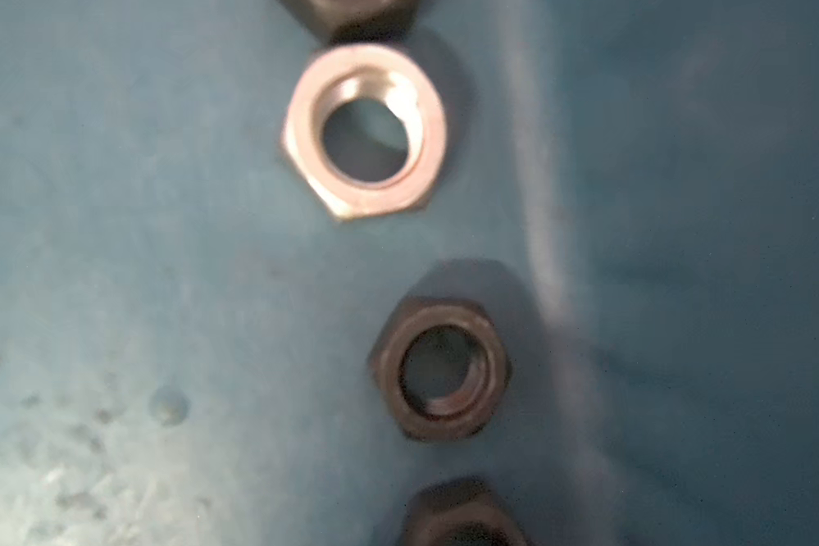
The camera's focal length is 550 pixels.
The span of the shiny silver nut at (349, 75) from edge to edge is 0.026 metres.
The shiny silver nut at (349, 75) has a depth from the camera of 0.089 metres.
